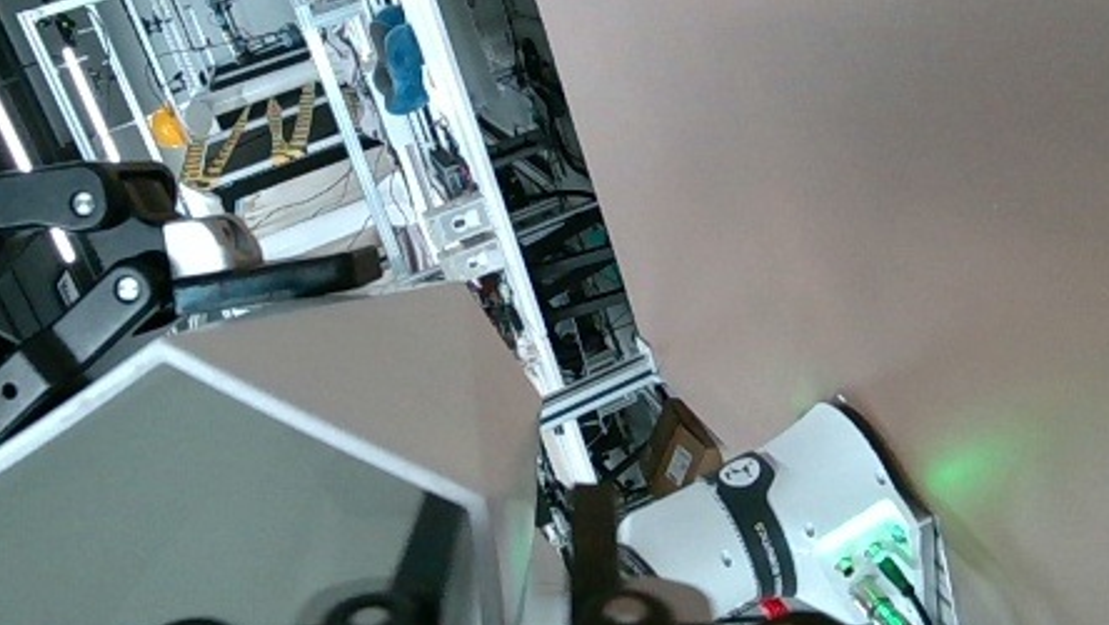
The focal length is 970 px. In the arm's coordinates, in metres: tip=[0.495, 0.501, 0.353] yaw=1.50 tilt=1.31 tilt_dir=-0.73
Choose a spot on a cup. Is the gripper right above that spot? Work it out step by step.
Cup: at (148, 531)
Spot straight below the gripper: (517, 536)
Gap right in the image ≈ -0.029 m
Gap up in the image ≈ -0.005 m
Image right, in the arm's axes = (cos(yaw), sin(yaw)) = (cos(1.50), sin(1.50)) = (0.071, 0.997)
Image up, in the arm's axes = (-sin(yaw), cos(yaw)) = (-0.997, 0.071)
Move = gap right * image right + gap up * image up = -0.029 * (0.071, 0.997) + (-0.005) * (-0.997, 0.071) = (0.003, -0.029) m
Target = tip + move = (0.495, 0.501) + (0.003, -0.029) = (0.498, 0.472) m
Distance to move = sqrt(0.003^2 + (-0.029)^2) = 0.029 m
Lined up (within 0.02 m)? 0.029 >= 0.02, so no
